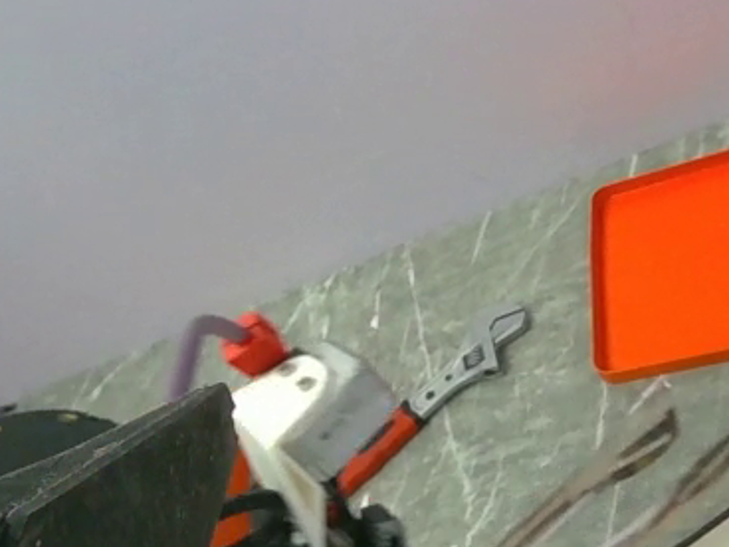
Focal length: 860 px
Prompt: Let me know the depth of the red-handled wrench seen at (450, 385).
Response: 70.6 centimetres

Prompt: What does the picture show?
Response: An adjustable wrench with a red handle and an orange tray lie on a green marble-patterned surface, with parts of a gripper or other equipment in the foreground.

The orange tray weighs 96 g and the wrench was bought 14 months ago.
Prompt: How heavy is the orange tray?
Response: 96 g

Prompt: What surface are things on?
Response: They are on a green marble-patterned surface with white veins.

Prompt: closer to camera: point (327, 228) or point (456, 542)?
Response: point (456, 542)

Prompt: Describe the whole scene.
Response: A tilted view shows a green surface with white veins in front of a plain grey background. An adjustable wrench with a red handle lies near the middle, and a bright orange tray is partly in view at the right. Blurry equipment fills the lower left, including a dark angular part, a white and grey piece, and a purple tube with a red end.

